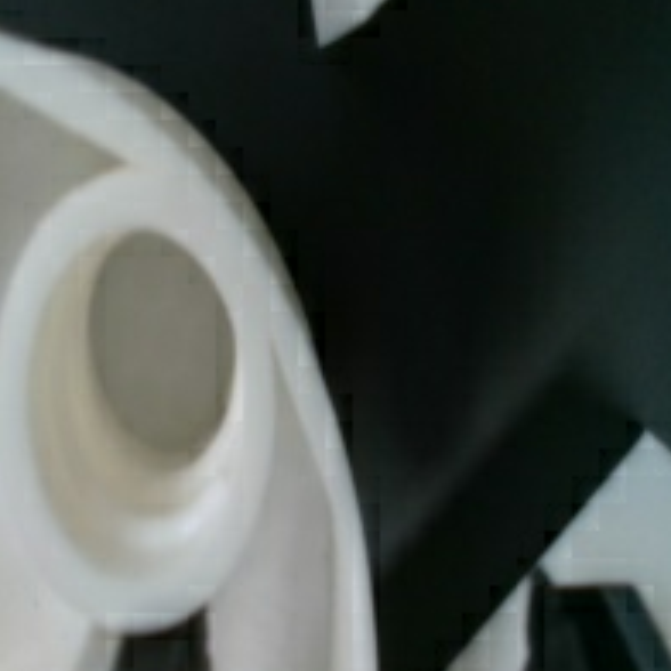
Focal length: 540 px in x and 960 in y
- What depth would a depth sensor at the camera report for the round socket at (148, 333)?
- Roughly 9.2 centimeters from the viewpoint.
- What depth would a depth sensor at the camera report for the spot at pixel (87, 292)?
- Roughly 8.8 centimeters from the viewpoint.
- What depth would a depth sensor at the camera report for the spot at pixel (614, 217)?
- Roughly 10.5 centimeters from the viewpoint.
- What depth would a depth sensor at the camera report for the spot at pixel (638, 97)?
- Roughly 10.2 centimeters from the viewpoint.
- What depth would a depth sensor at the camera report for the spot at pixel (289, 190)?
- Roughly 9.4 centimeters from the viewpoint.
